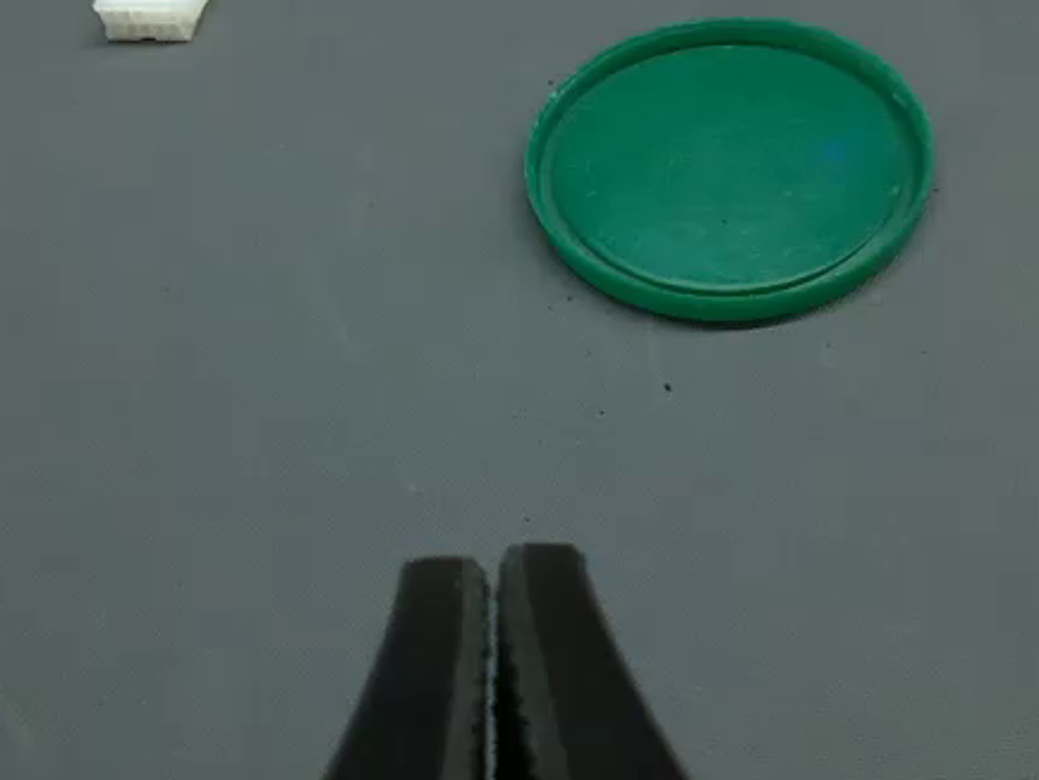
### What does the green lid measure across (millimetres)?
84 mm

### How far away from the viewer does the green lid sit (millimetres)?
317 mm

